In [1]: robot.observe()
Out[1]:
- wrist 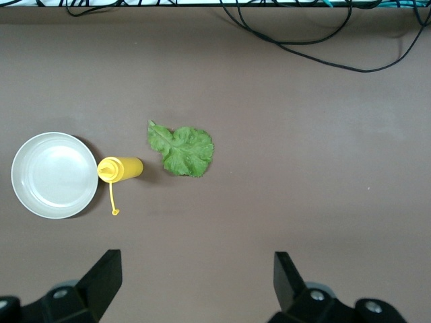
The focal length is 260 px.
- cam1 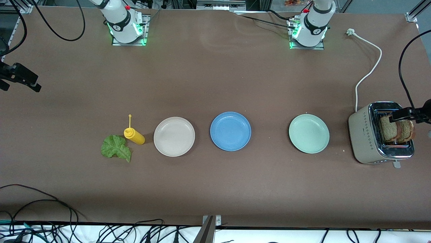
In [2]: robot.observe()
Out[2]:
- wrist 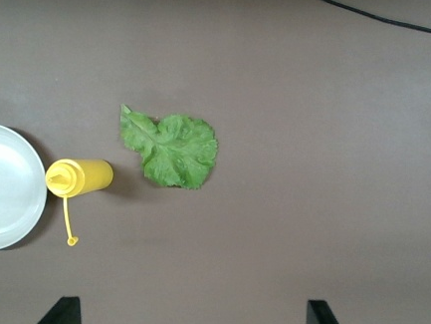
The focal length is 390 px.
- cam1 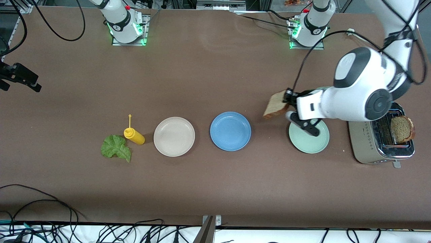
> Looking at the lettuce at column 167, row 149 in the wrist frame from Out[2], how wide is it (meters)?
0.144 m
